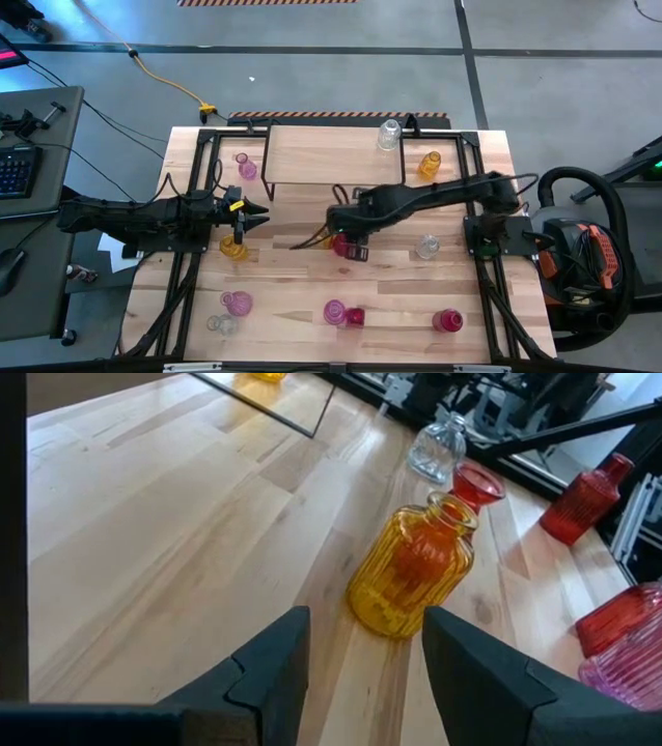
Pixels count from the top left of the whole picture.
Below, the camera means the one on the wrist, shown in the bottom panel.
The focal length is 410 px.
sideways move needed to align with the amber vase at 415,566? Looks like 3.8cm right.
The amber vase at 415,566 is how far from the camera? The camera is 25.0cm from the amber vase at 415,566.
